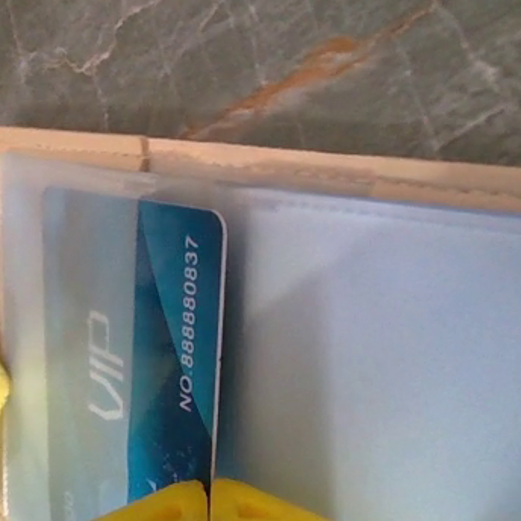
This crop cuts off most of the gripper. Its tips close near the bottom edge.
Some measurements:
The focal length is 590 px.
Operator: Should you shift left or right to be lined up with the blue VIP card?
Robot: Left.
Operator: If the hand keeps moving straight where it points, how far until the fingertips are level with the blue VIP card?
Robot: About 25 millimetres, forward only.
